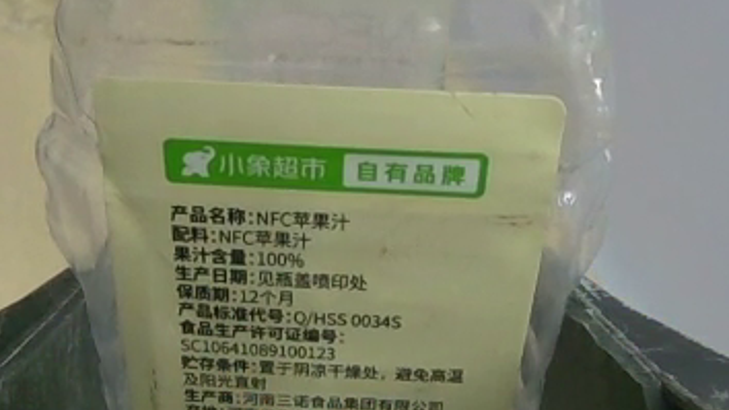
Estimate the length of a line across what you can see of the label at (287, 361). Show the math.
True size ≈ 5.0 cm
Endpoints: (128, 361), (519, 361)
Apparent size = 519 - 128 = 391 px
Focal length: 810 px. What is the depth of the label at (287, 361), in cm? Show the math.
Distance = focal length × true size / apparent size = 810 × 5.0 / 391 = 10.4 cm
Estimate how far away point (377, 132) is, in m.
0.09
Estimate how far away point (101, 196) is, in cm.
9.3
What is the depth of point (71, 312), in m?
0.11
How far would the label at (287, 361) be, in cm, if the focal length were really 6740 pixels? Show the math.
Distance = focal length × true size / apparent size = 6740 × 5.0 / 391 = 86.2 cm
